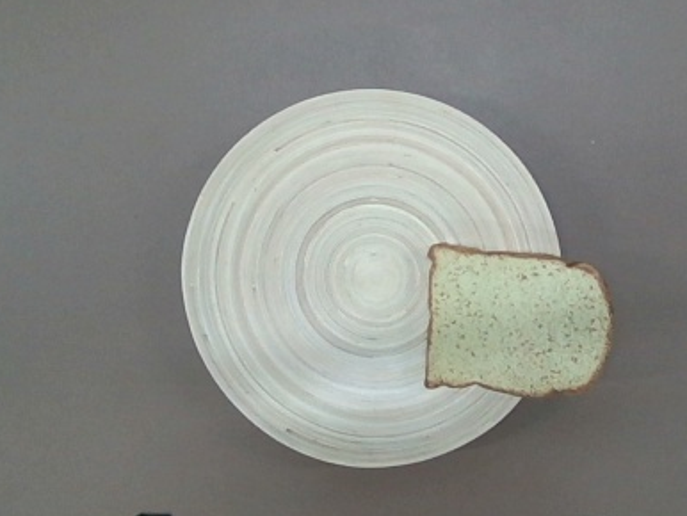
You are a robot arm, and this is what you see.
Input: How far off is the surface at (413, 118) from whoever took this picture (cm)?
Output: Approximately 53.1 cm
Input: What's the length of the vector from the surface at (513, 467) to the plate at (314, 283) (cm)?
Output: Approximately 23.3 cm
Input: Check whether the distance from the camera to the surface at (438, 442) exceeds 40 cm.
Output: Yes
